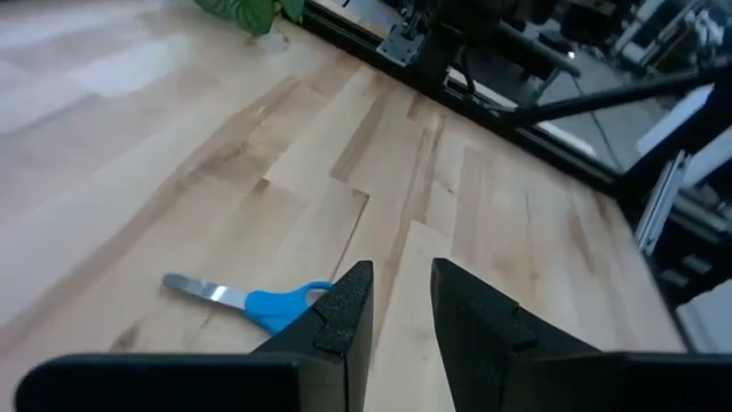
Prompt: What left/right and up/down correction puts the blade dead ahead of the jaws in inches? Leave out the unit. Use signs: + is left and up.
Response: (3.9, -2.6)

Prompt: Going 7.7 inches along the direction the fingers point: short of the blade still? Answer yes or no.
Response: no

